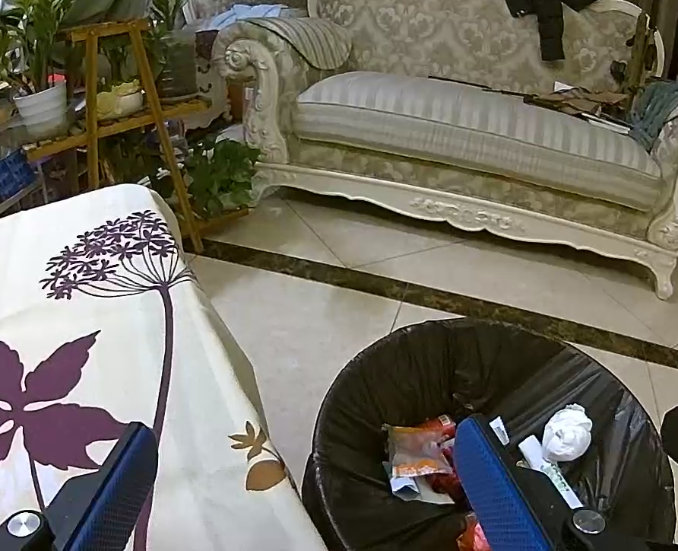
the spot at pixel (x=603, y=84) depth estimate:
5 ft.
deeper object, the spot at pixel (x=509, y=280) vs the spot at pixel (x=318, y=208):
The spot at pixel (x=318, y=208).
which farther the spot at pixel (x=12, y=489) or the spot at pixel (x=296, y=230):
The spot at pixel (x=296, y=230).
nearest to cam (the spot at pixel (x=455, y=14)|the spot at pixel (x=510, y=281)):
The spot at pixel (x=510, y=281).
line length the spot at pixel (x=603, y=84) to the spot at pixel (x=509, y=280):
3 ft.
